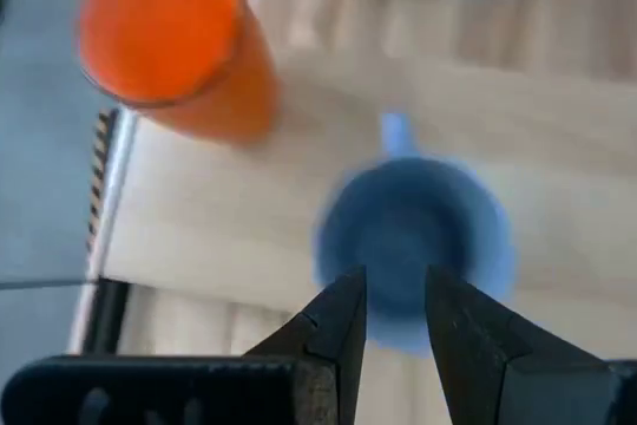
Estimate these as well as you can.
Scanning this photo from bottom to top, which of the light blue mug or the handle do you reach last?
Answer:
the handle
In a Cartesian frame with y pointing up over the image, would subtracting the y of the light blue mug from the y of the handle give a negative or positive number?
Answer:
positive
